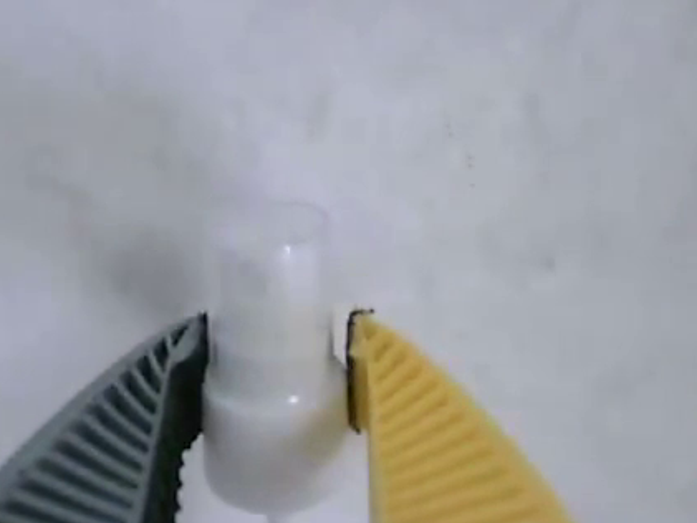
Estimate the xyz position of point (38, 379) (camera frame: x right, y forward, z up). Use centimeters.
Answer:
(-6.3, 14.9, -2.4)

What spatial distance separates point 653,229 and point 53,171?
0.113 metres

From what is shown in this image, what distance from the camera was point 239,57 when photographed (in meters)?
0.132

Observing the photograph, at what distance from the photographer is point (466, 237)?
144mm

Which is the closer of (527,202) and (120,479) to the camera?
(120,479)

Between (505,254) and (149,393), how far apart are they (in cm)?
7.3

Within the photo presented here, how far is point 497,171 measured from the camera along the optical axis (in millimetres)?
141

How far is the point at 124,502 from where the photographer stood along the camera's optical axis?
89 mm

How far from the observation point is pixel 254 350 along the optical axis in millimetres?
114

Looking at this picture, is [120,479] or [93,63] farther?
[93,63]

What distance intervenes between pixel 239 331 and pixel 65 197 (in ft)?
0.161

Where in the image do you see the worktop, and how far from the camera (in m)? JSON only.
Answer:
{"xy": [553, 42], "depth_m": 0.134}

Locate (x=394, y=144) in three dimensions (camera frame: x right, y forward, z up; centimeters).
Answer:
(0.9, 13.8, 2.2)

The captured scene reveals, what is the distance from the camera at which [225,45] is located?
131mm

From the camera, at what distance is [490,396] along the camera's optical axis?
155 mm

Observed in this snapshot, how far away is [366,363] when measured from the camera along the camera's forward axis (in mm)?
119

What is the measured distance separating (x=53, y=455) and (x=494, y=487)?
0.055 m
